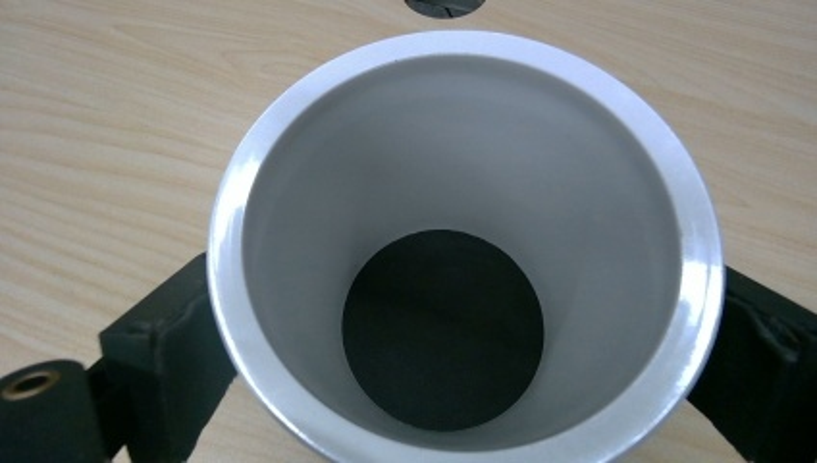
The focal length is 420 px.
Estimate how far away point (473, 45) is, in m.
0.077
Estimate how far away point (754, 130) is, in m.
0.191
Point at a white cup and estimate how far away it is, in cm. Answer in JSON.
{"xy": [451, 130], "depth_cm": 9.2}
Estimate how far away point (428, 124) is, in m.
0.090
